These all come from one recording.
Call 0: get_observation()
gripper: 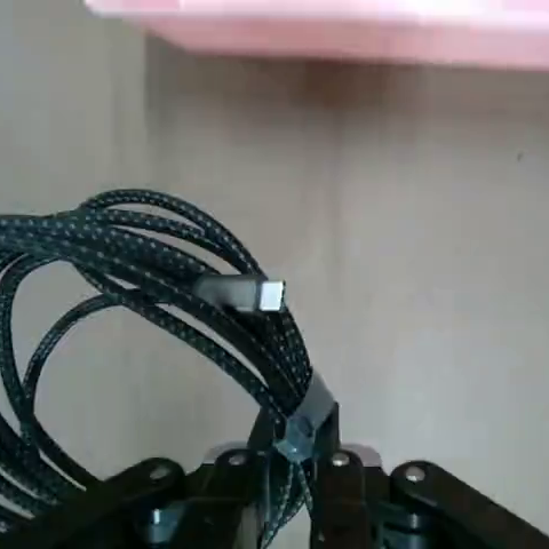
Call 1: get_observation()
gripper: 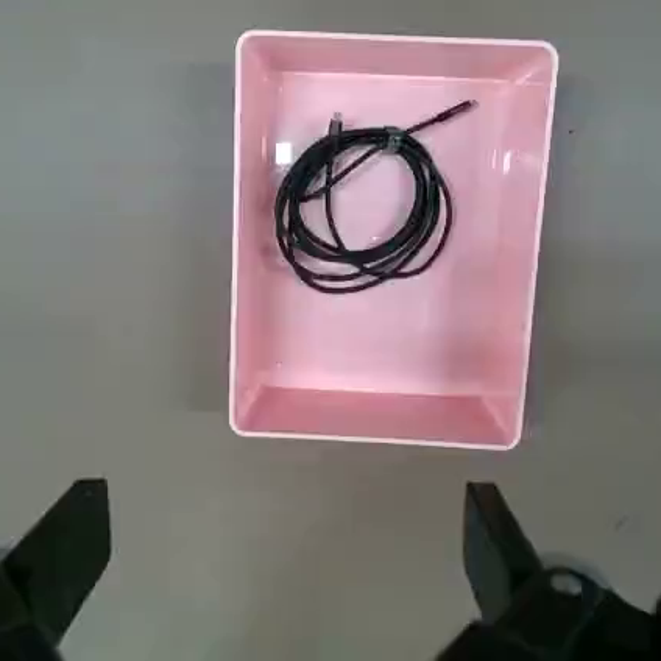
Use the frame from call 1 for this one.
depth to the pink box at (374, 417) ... 21.5 in.
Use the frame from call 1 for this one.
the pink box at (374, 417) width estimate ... 9.6 in.
